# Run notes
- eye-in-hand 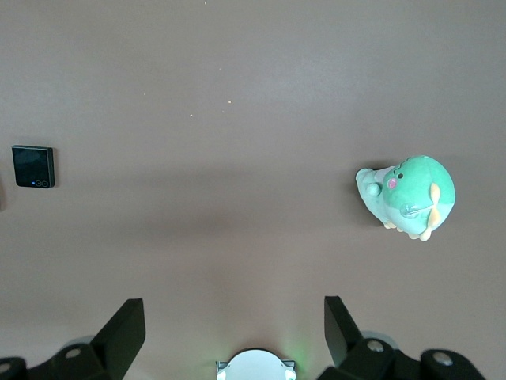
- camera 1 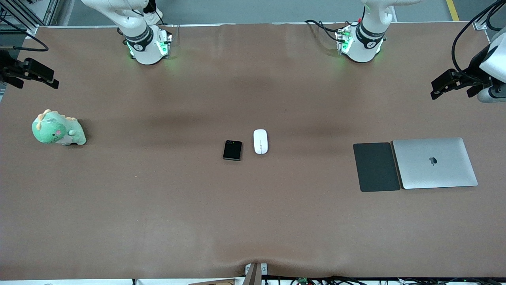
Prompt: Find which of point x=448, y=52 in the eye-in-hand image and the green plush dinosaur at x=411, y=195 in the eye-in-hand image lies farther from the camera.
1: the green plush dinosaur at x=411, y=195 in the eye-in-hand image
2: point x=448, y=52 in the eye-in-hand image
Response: 2: point x=448, y=52 in the eye-in-hand image

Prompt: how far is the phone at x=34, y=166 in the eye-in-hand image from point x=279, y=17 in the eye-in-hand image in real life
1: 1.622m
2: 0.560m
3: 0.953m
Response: 2: 0.560m

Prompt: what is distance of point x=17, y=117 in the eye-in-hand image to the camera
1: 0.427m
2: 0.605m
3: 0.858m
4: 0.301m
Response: 2: 0.605m

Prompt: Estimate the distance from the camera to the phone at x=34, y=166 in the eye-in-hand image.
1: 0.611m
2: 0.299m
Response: 1: 0.611m

